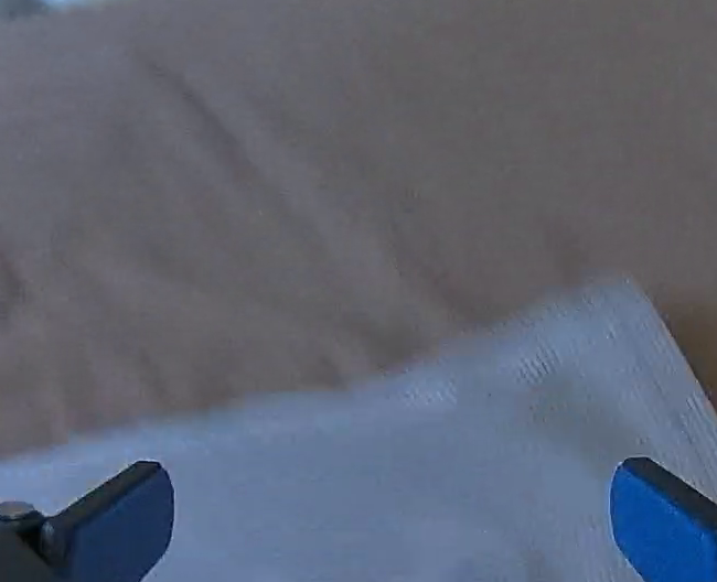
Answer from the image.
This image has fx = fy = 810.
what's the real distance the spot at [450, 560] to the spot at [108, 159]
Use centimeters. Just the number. 23.1
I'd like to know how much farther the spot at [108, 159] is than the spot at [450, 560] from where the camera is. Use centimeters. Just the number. 14.5
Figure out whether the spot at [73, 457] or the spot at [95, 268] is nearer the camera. spot at [73, 457]
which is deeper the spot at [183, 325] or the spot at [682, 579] spot at [183, 325]
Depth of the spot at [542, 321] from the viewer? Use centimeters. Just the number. 24.9
